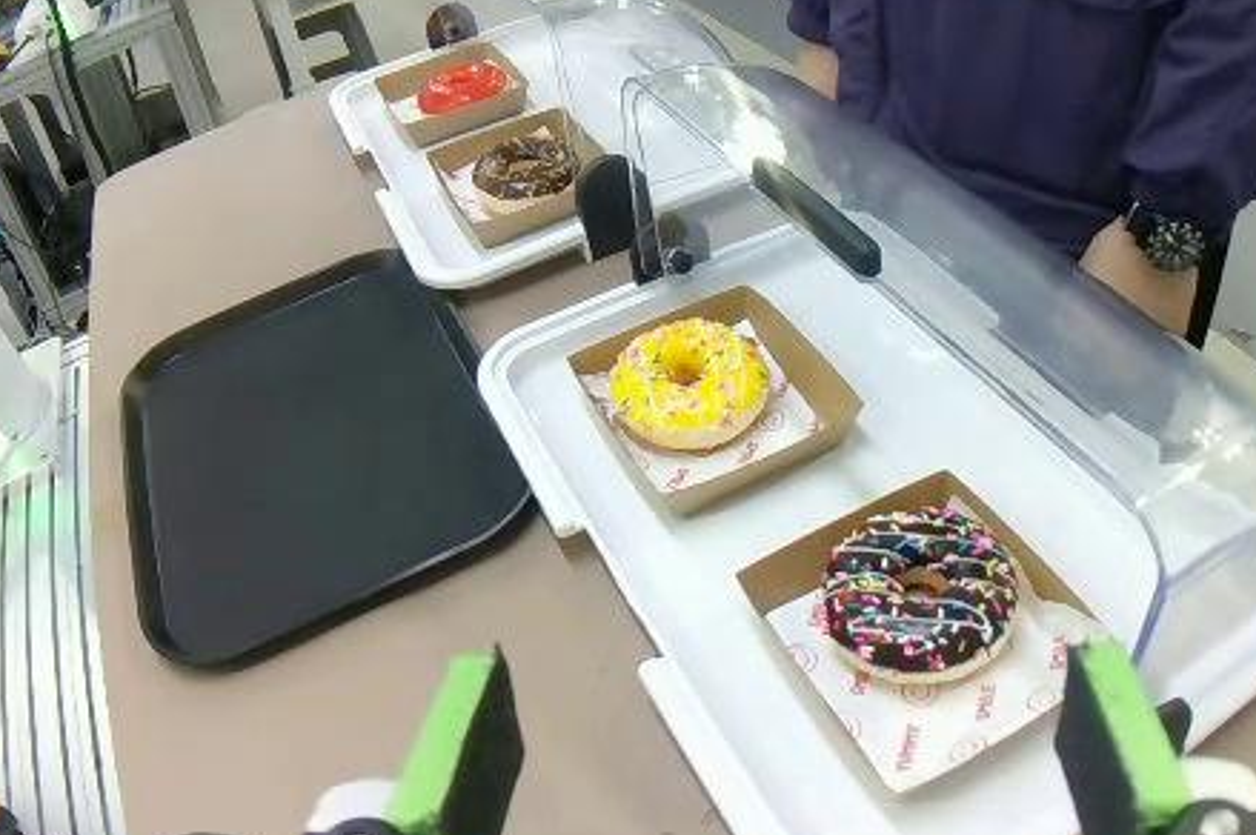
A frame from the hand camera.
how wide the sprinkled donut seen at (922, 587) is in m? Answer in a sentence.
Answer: The real-world width of the sprinkled donut seen at (922, 587) is close to 0.088 meters.
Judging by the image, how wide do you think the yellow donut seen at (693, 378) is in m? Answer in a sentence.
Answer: The real-world width of the yellow donut seen at (693, 378) is close to 0.089 meters.
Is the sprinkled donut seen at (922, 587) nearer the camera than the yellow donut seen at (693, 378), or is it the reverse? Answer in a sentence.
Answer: In this photo, of the sprinkled donut seen at (922, 587) and the yellow donut seen at (693, 378), the one closer to the camera is the sprinkled donut.
